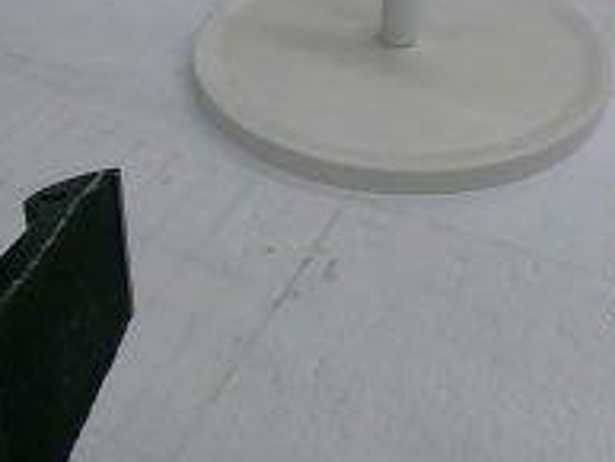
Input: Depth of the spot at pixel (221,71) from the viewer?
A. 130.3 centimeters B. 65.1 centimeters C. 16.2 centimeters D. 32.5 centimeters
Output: D
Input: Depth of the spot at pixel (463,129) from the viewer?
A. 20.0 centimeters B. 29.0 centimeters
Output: B
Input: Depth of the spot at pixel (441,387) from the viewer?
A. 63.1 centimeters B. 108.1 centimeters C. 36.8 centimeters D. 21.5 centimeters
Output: D
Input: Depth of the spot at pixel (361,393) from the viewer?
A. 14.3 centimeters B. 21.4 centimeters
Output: B
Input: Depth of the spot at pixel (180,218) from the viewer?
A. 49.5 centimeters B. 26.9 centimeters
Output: B
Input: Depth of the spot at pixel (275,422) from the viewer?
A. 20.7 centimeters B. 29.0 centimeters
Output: A
